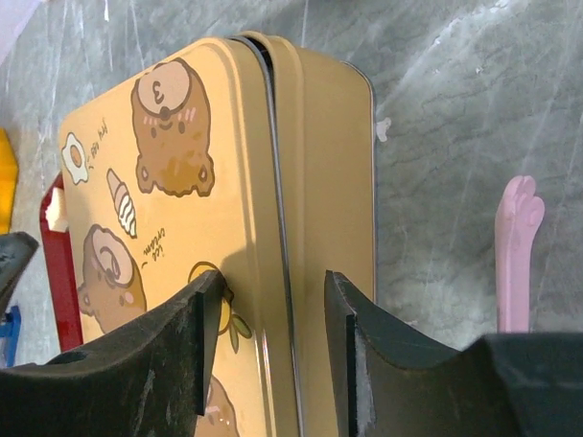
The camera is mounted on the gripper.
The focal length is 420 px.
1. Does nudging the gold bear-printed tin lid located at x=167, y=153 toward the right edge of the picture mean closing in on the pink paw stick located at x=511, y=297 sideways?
Yes
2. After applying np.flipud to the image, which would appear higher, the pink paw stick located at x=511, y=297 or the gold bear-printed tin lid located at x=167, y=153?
The pink paw stick
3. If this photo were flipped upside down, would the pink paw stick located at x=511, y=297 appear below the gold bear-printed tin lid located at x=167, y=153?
No
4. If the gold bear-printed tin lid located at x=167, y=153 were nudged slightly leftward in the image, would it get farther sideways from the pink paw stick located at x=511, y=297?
Yes
